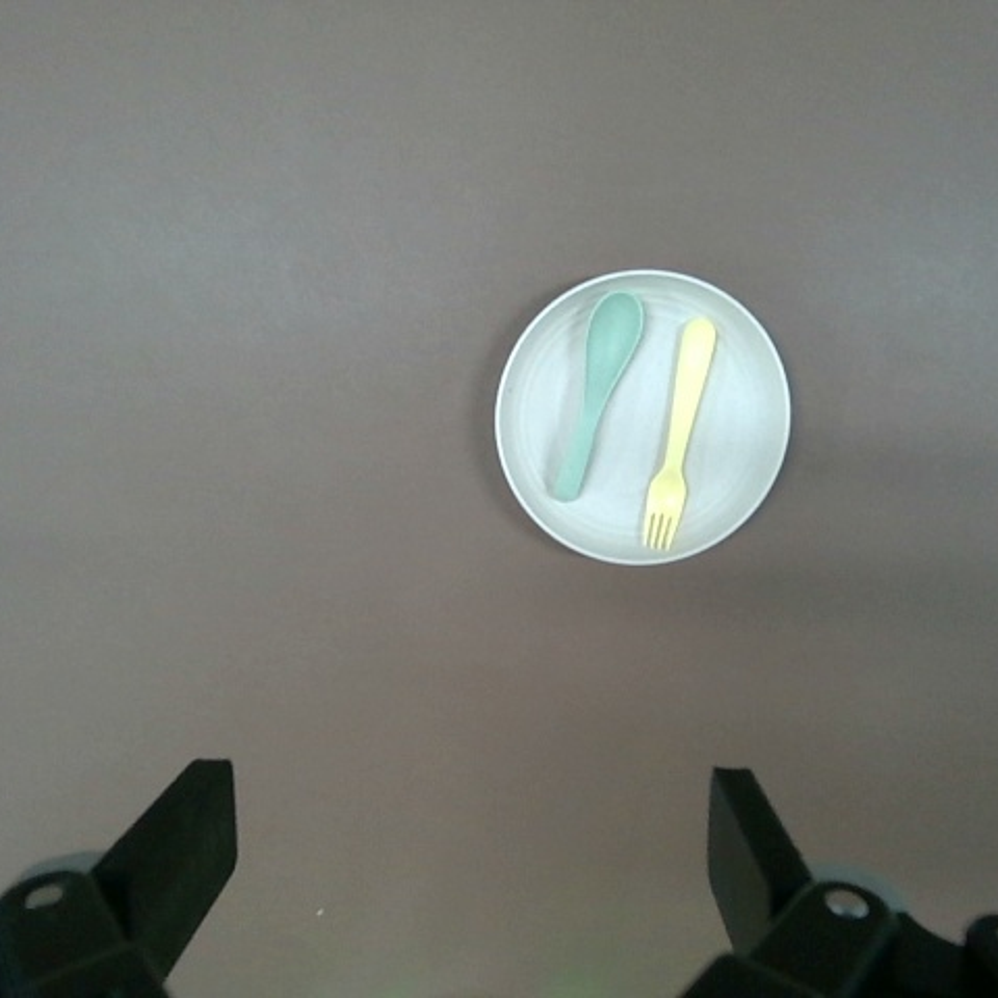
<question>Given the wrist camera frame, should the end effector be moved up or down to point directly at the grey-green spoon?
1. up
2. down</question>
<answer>1</answer>
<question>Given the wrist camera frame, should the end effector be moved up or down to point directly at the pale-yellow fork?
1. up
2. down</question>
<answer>1</answer>
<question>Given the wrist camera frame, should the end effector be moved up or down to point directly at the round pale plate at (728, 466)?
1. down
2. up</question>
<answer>2</answer>
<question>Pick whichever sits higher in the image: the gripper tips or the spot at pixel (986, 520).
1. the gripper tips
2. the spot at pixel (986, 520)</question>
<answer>2</answer>
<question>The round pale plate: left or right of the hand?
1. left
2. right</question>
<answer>2</answer>
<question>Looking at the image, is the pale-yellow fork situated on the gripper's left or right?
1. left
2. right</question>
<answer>2</answer>
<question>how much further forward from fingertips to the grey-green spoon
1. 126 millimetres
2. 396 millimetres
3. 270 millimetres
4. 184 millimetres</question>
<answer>2</answer>
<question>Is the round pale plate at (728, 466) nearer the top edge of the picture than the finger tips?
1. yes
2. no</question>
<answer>1</answer>
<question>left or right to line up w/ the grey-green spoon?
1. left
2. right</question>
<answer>2</answer>
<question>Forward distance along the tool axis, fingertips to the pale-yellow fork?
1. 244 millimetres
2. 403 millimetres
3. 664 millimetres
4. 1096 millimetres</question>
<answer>2</answer>
